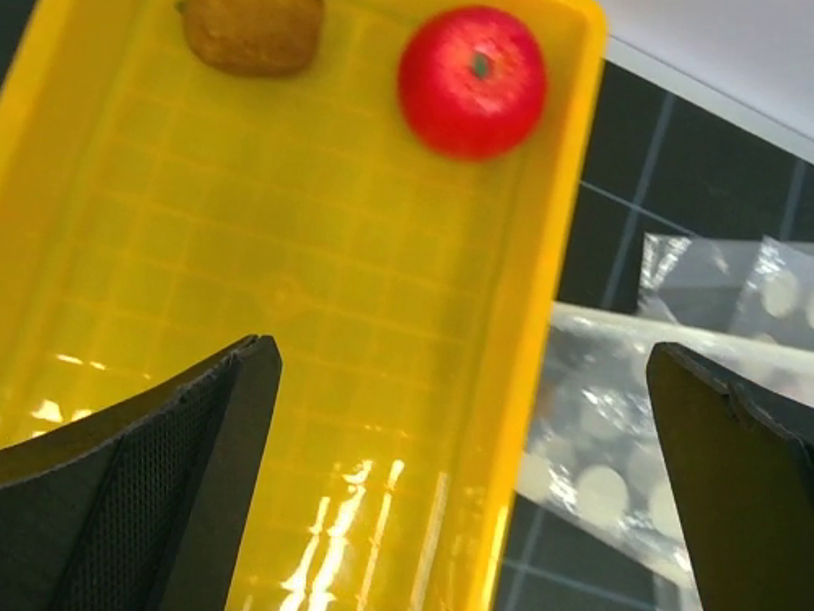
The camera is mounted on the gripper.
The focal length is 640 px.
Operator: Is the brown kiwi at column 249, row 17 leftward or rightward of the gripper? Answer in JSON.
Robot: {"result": "left"}
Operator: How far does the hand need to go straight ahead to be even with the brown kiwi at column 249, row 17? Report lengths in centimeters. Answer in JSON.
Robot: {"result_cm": 20.7}
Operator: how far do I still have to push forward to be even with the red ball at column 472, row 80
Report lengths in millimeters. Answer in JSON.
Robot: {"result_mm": 180}
